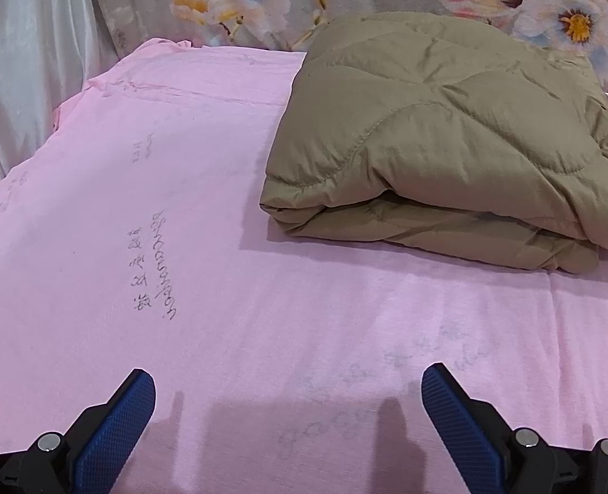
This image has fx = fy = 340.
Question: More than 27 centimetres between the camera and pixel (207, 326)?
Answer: No.

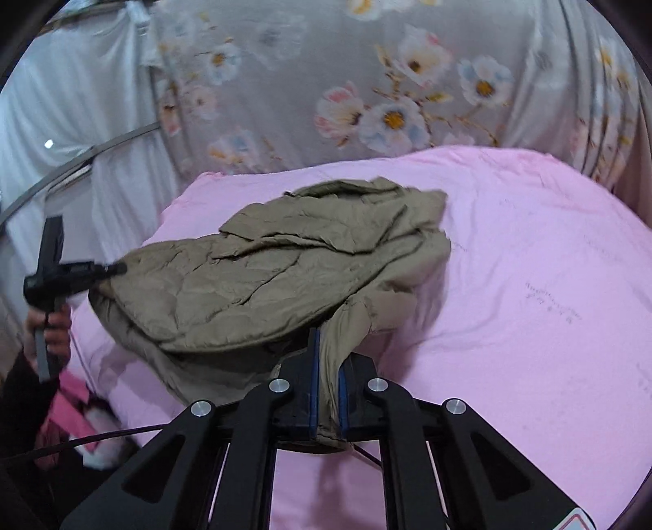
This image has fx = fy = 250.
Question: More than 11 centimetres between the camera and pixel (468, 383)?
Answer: Yes.

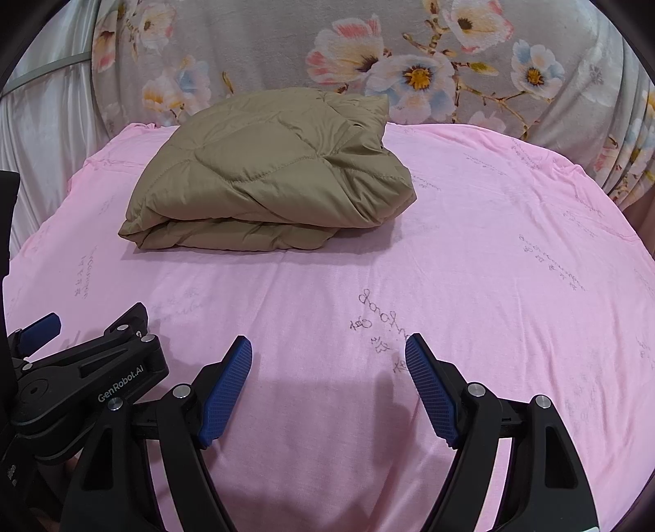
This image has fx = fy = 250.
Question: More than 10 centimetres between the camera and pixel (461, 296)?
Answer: Yes.

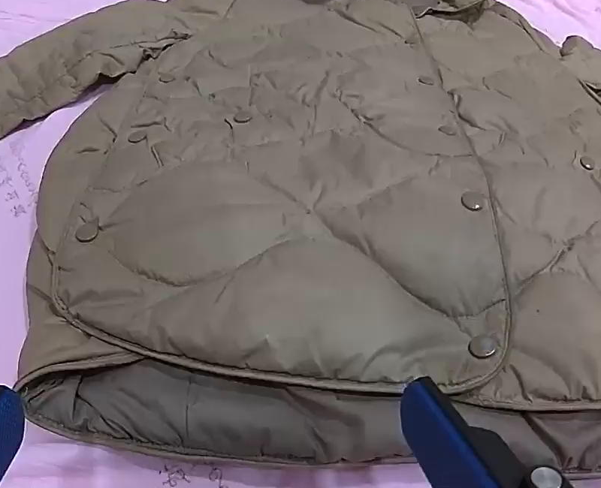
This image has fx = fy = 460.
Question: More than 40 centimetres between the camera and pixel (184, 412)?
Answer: No.

